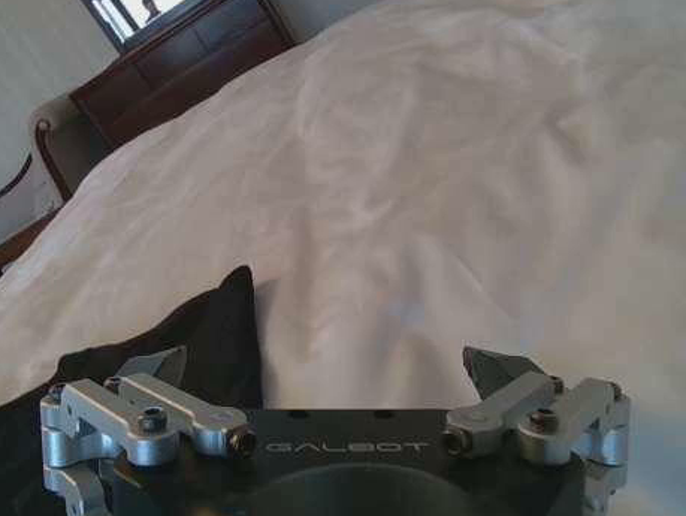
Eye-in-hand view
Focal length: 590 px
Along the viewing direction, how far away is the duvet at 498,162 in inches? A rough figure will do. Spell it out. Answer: fourteen inches
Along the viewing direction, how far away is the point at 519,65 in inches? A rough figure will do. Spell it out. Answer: twenty inches
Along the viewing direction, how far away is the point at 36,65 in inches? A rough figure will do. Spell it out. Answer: one hundred thirty inches
